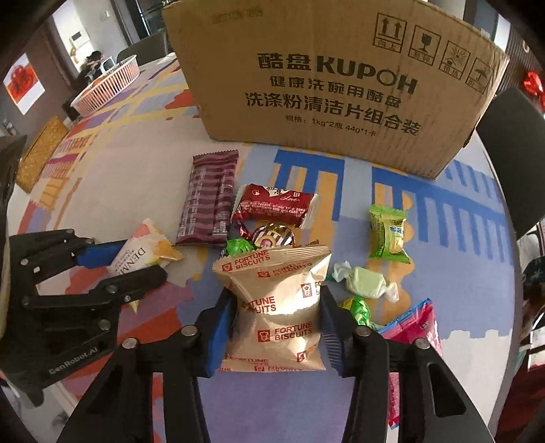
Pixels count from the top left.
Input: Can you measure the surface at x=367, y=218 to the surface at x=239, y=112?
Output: 135 millimeters.
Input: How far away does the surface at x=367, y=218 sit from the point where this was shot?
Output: 150 millimeters.
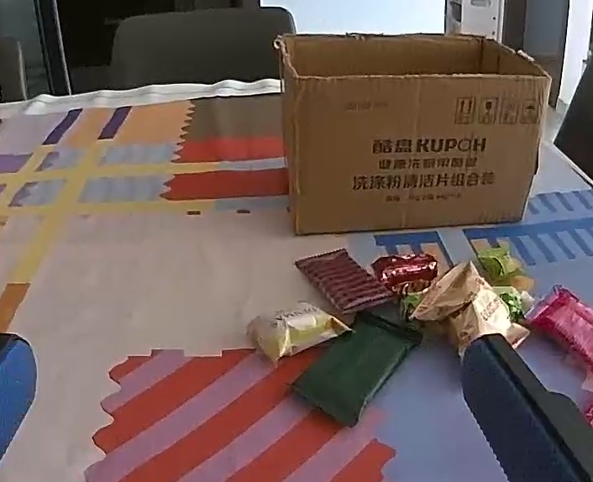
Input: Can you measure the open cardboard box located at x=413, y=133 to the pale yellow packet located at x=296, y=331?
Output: 194 millimeters.
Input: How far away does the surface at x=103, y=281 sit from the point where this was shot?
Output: 422 millimeters.
